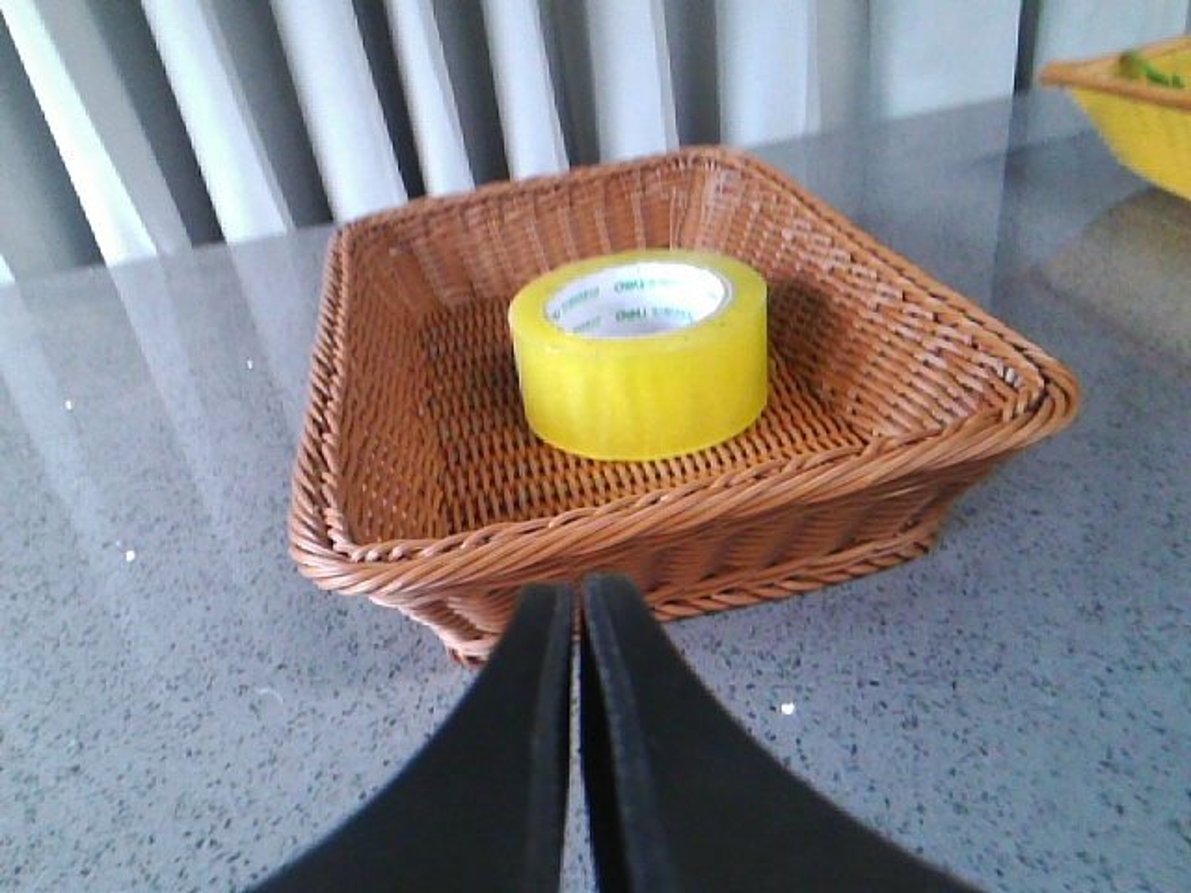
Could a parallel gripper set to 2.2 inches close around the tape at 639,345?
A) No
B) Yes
A

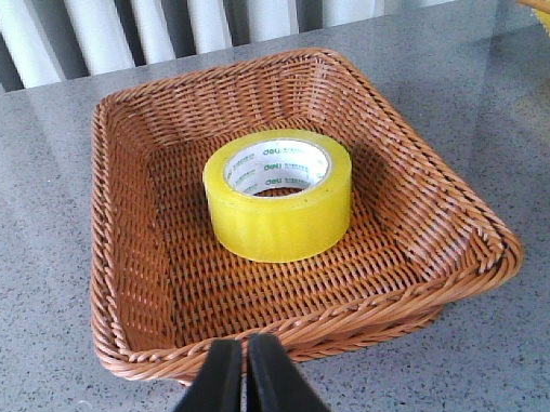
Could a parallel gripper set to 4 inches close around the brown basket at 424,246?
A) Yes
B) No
B

